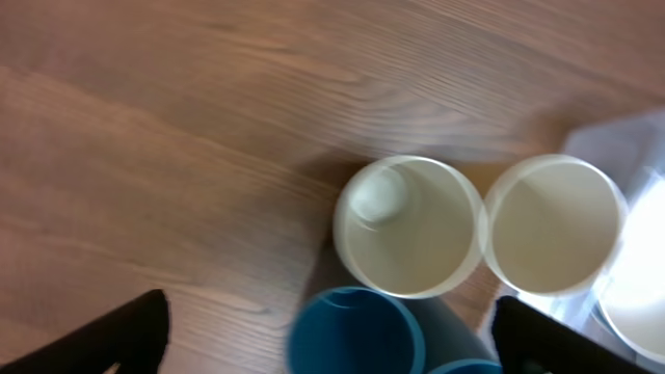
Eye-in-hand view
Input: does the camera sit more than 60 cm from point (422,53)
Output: no
